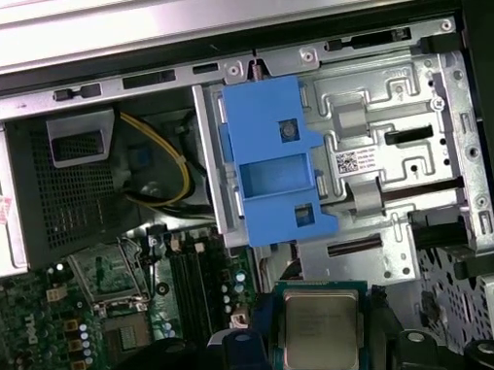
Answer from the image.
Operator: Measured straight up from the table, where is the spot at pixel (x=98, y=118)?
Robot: 0.154 m
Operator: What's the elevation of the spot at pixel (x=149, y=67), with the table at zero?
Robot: 0.165 m
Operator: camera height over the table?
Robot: 0.357 m
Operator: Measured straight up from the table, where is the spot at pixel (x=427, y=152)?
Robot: 0.154 m
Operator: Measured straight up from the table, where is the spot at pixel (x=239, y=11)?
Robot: 0.000 m
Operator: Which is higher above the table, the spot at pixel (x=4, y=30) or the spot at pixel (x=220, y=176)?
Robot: the spot at pixel (x=220, y=176)
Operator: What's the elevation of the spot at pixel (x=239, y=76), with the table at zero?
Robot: 0.162 m
